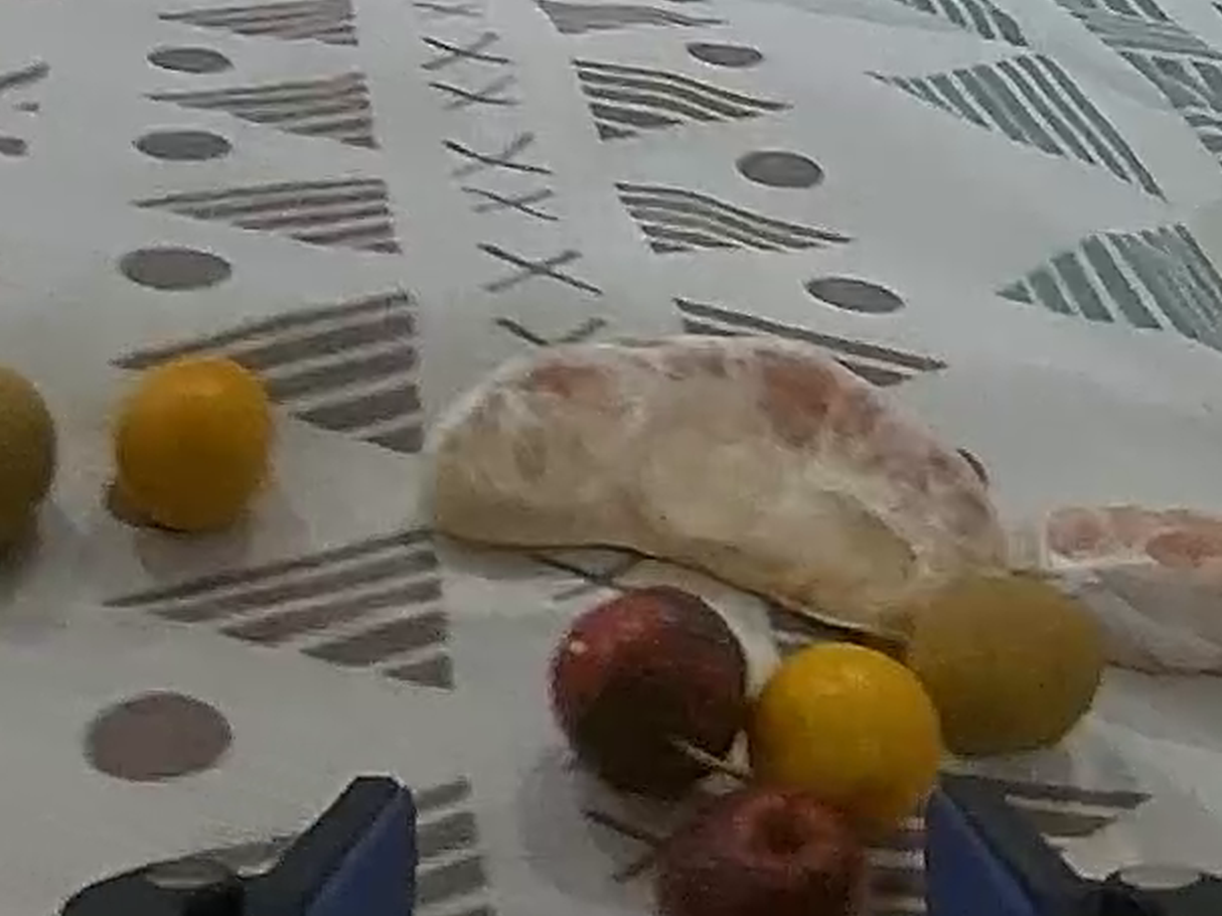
**Question:** the depth at the red fruit seen at (645, 677)? A rough figure will do. Say it as you would aloud.
**Answer:** Eighteen centimetres.

**Question:** please estimate depth for the green fruit seen at (1013, 659)
A rough figure will do. Say it as you would aloud.
**Answer:** Twenty centimetres.

